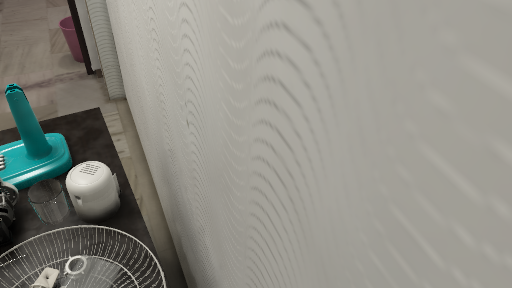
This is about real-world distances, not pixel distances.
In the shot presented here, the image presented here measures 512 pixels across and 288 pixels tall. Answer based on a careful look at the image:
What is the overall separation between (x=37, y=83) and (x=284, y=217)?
2.891m

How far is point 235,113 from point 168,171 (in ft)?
2.953

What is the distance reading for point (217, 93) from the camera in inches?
20.64

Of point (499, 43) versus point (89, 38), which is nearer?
point (499, 43)

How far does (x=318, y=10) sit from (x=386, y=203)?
0.417 ft

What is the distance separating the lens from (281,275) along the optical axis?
0.455 meters

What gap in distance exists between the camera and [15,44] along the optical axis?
3.181 meters

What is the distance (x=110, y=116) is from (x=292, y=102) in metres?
2.424

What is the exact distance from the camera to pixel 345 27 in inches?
9.10

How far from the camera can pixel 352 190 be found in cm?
26.7

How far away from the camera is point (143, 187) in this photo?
2104 millimetres

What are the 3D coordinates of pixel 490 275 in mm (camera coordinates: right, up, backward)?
(104, -58, -176)

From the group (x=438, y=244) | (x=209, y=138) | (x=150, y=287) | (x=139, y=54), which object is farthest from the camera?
(x=139, y=54)

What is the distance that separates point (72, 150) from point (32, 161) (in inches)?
4.78

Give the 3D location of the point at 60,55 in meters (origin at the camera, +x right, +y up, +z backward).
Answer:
(-1.514, 0.685, -3.082)

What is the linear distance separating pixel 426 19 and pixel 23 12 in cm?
424.3

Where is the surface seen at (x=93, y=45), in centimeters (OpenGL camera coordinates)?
(-109.9, 66.6, -269.3)

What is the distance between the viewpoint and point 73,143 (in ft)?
4.048

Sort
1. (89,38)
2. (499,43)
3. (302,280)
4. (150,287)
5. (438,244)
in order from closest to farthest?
(499,43) < (438,244) < (302,280) < (150,287) < (89,38)

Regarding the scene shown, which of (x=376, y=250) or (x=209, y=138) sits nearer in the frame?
(x=376, y=250)

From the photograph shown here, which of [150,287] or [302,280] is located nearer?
[302,280]

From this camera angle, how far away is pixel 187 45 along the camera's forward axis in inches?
24.44

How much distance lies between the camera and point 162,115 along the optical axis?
1.117 m
